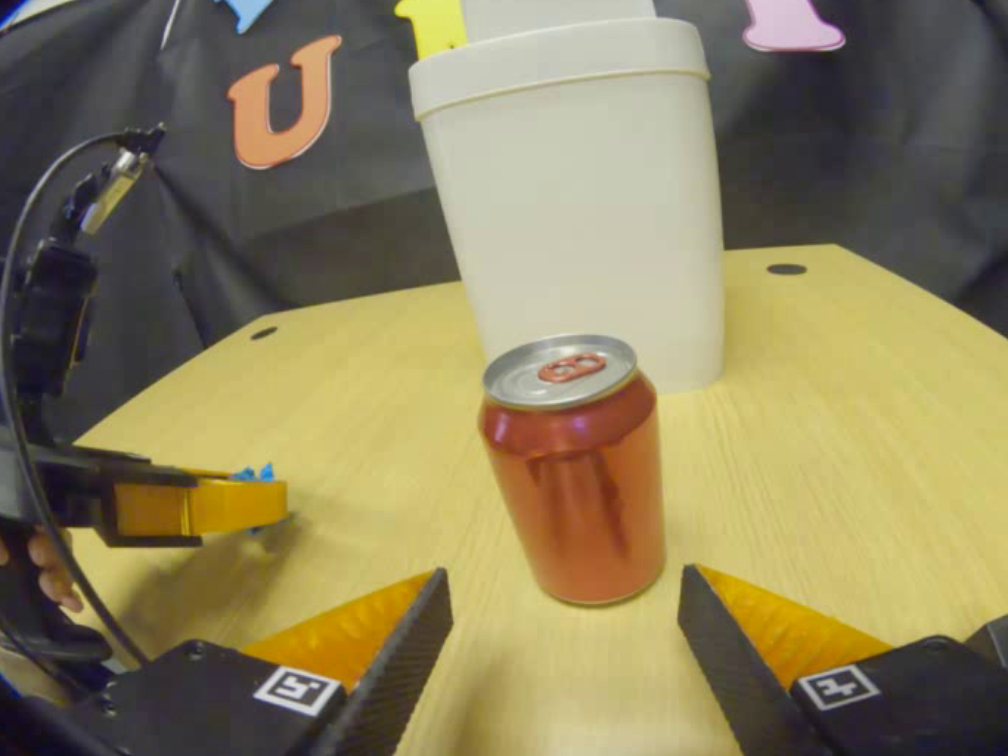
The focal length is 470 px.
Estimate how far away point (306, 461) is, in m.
0.323
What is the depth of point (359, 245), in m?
0.778
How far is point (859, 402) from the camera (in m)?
0.275
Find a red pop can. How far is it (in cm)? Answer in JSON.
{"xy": [570, 403], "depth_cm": 14.7}
